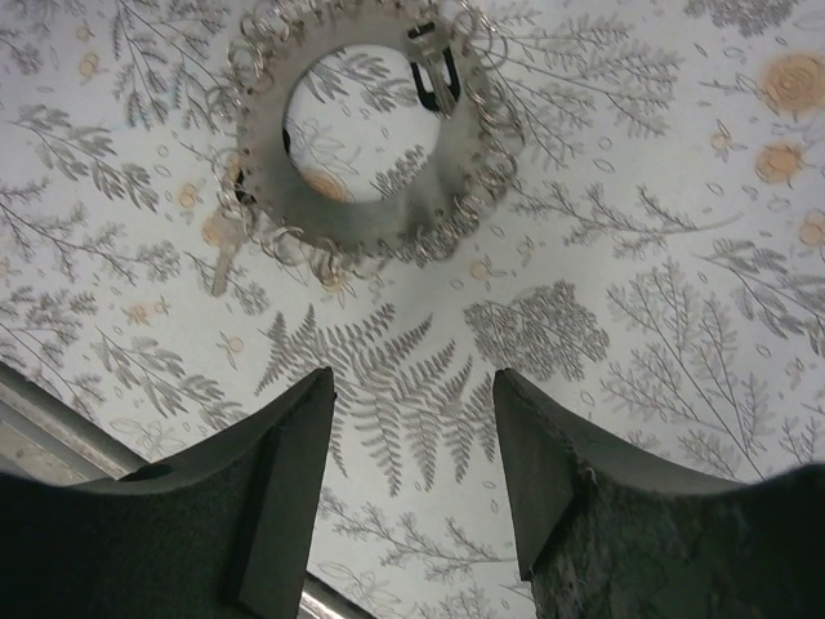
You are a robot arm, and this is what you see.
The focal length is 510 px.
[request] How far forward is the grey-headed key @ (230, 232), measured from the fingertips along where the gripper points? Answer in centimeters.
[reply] 13.7 cm
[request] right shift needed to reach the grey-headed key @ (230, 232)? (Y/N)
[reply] N
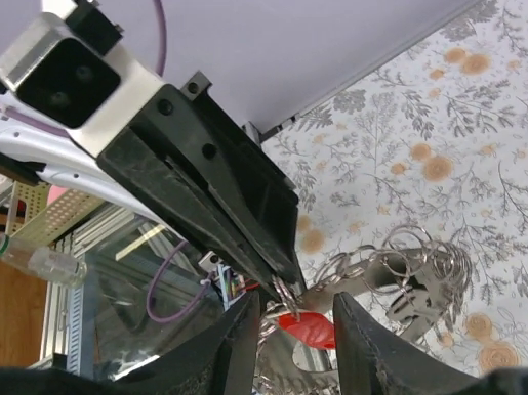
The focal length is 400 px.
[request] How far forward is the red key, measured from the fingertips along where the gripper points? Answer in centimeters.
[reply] 0.7 cm
